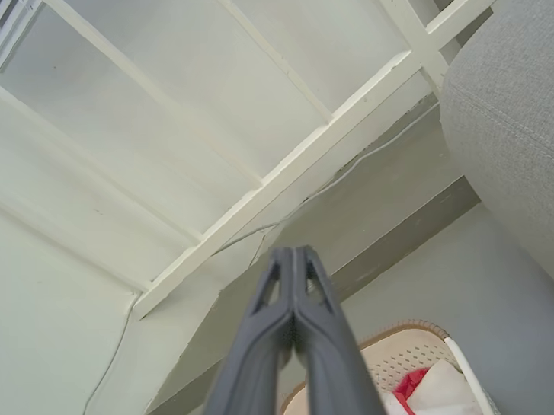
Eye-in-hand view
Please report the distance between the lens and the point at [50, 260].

Approx. 81.6cm.

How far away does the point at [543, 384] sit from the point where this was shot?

Approx. 41.7cm.

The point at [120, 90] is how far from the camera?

Approx. 89.9cm.

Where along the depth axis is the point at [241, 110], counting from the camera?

Approx. 96.8cm.

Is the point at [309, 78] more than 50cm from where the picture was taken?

Yes.

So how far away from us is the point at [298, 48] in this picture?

Approx. 91.5cm.

